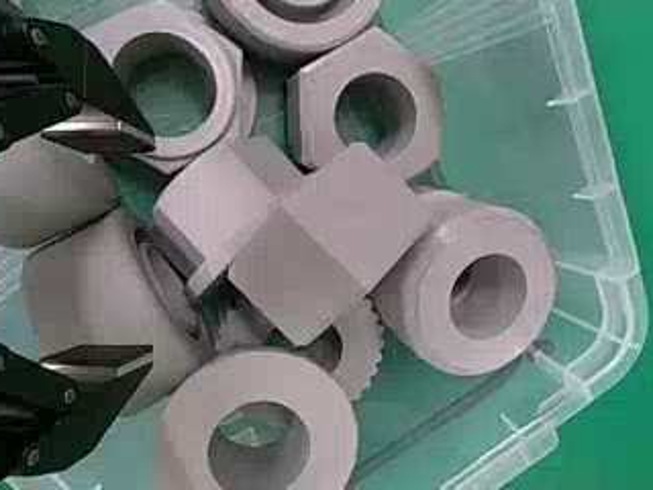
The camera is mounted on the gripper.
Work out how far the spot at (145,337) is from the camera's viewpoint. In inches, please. 7.7
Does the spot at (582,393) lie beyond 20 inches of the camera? No
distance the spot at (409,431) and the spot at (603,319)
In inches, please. 5.2
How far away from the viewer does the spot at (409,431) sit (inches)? 10.9
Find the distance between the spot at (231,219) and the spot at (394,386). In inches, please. 6.9
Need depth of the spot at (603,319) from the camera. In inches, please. 9.3
